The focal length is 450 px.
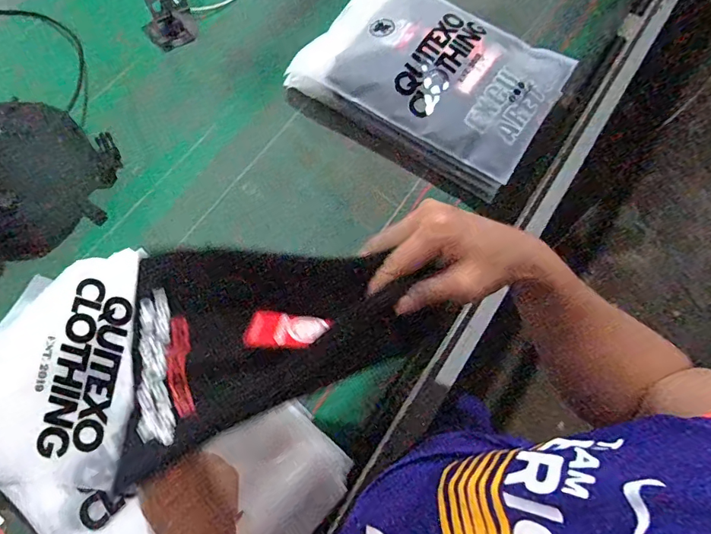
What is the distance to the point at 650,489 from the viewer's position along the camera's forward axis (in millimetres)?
240

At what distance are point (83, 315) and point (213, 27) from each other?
512mm

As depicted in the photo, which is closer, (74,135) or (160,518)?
(160,518)

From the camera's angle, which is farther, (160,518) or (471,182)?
(471,182)

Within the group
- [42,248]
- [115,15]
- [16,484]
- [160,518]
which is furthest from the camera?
[115,15]

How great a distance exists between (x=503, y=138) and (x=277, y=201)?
1.067 feet

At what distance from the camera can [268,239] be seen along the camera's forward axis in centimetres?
65.9

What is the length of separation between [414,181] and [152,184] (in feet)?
1.244

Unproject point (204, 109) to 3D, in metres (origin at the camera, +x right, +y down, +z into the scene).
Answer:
(-0.234, -0.243, 0.683)

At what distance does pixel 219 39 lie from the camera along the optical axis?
0.720 meters

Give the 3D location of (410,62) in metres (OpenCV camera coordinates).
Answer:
(0.074, -0.283, 0.630)

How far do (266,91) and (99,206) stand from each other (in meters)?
0.302

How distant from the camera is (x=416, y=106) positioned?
61.7cm

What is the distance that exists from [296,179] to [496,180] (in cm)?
28.8

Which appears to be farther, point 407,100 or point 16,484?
point 407,100

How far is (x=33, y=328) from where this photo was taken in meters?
0.491

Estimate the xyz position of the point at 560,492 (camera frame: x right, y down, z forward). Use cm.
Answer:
(11.9, 13.1, 27.7)

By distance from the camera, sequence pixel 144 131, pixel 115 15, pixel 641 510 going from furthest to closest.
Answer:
1. pixel 115 15
2. pixel 144 131
3. pixel 641 510

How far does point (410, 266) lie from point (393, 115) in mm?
354

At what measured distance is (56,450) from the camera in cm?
48.0

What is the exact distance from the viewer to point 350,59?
637mm

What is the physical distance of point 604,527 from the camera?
0.819ft

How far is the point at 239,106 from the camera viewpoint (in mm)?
690
